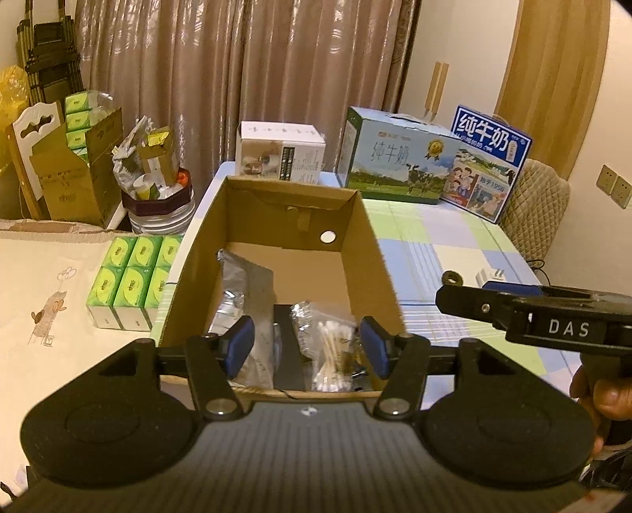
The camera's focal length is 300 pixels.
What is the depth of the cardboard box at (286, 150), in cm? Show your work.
Physical size ≈ 18.9 cm
Opposite edges: (236, 145), (323, 155)
Apparent size = √((323 - 236)² + (155 - 145)²) = 88 px
Distance = focal length · physical size / apparent size = 300 · 18.9 / 88 = 64.4 cm
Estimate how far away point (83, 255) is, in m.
0.77
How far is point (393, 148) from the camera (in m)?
0.64
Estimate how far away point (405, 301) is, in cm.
46.9
